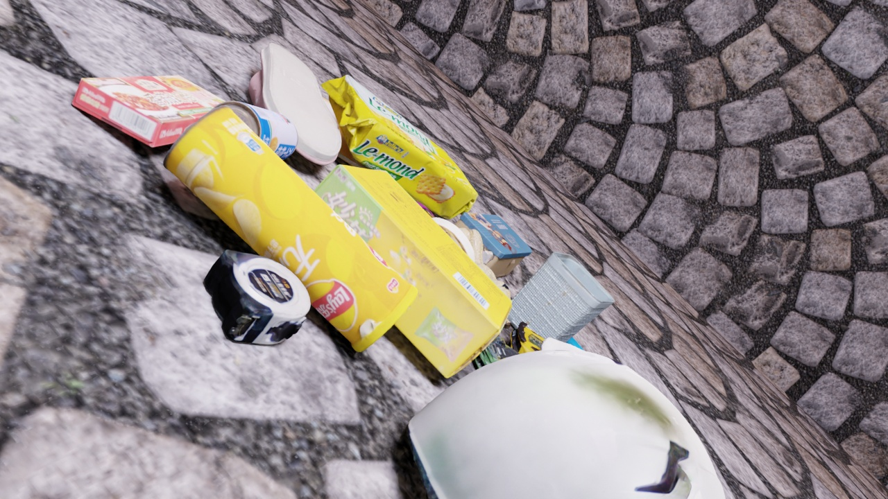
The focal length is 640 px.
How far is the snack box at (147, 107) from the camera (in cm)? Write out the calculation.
Opposite edges: (72, 104), (222, 100)
Physical size across the view ≈ 13.6 cm
Apparent size = √((222 - 72)² + (104 - 100)²) = 150 px
Depth = focal length × physical size / apparent size = 640 × 13.6 / 150 = 58.0 cm
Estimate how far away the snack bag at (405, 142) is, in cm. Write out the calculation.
Opposite edges: (322, 86), (473, 204)
Physical size across the view ≈ 27.4 cm
Apparent size = √((473 - 322)² + (204 - 86)²) = 192 px
Depth = focal length × physical size / apparent size = 640 × 27.4 / 192 = 91.3 cm
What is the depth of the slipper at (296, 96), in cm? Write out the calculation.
Opposite edges: (260, 54), (340, 148)
Physical size across the view ≈ 15.8 cm
Apparent size = √((340 - 260)² + (148 - 54)²) = 123 px
Depth = focal length × physical size / apparent size = 640 × 15.8 / 123 = 82.2 cm
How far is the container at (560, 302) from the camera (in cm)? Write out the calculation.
Opposite edges: (514, 326), (579, 262)
Physical size across the view ≈ 12.2 cm
Apparent size = √((579 - 514)² + (326 - 262)²) = 91 px
Depth = focal length × physical size / apparent size = 640 × 12.2 / 91 = 85.8 cm
